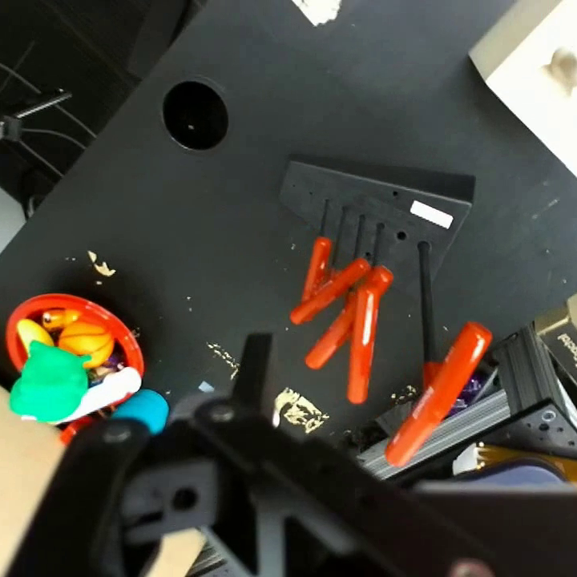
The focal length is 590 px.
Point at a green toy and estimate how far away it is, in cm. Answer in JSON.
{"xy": [50, 387], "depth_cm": 66.7}
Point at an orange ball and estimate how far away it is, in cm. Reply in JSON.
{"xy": [86, 339], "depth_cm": 70.7}
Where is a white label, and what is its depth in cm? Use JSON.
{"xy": [425, 211], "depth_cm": 61.6}
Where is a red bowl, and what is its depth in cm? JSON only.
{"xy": [40, 303], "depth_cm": 71.9}
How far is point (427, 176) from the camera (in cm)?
62.7
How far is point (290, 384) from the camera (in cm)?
79.5
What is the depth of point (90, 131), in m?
1.410
